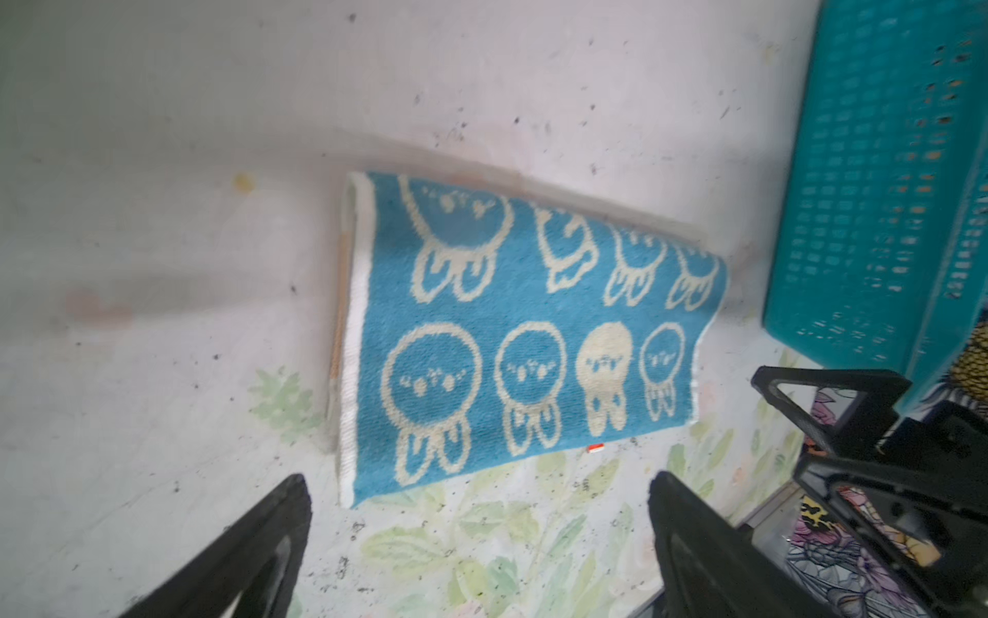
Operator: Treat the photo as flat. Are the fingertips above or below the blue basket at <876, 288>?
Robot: below
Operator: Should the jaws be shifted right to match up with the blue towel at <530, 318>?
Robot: yes
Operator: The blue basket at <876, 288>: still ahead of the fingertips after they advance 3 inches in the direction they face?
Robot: yes
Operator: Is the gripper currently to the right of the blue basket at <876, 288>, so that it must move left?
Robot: no
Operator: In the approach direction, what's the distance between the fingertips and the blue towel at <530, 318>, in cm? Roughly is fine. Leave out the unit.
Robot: 10
